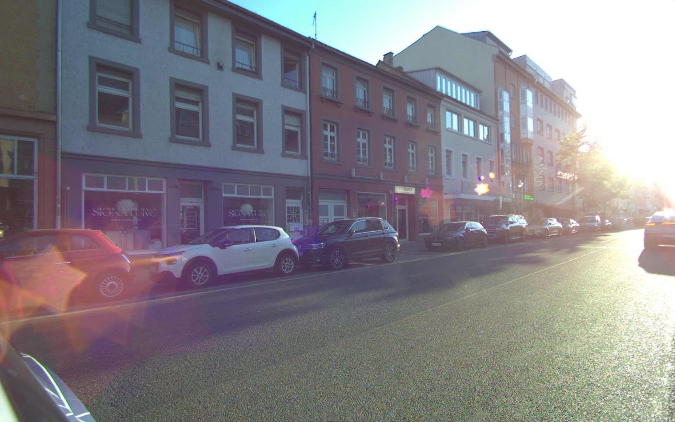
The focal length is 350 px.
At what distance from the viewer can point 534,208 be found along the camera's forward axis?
36.8 metres

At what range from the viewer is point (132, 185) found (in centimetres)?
1140

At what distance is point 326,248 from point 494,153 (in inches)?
989

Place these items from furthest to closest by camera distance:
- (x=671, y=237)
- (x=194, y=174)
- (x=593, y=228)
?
1. (x=593, y=228)
2. (x=671, y=237)
3. (x=194, y=174)

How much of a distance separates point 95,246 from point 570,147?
41.2 meters

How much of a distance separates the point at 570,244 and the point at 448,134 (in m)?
10.5

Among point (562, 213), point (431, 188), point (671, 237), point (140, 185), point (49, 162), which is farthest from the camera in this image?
point (562, 213)

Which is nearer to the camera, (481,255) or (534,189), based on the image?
(481,255)

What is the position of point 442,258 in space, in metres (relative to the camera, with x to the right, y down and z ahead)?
(4.39, 1.89, 13.97)

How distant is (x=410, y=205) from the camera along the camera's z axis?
22374 millimetres

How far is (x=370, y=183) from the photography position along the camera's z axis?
1924 cm

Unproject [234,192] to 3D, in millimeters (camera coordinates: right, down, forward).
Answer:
(-3859, -675, 13812)

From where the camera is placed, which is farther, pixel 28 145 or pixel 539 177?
pixel 539 177

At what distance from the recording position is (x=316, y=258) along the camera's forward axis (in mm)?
10792

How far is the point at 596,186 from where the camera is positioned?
33.7 meters

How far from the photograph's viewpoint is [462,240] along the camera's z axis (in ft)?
56.3

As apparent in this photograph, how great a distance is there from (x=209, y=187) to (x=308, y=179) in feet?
15.4

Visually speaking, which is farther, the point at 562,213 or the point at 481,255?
the point at 562,213

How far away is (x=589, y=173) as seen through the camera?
1335 inches

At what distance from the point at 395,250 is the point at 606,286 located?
6.64m

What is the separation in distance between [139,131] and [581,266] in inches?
561

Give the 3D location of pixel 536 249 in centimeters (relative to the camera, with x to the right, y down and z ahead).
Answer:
(955, 180, 1639)

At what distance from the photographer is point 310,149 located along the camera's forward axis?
16403mm
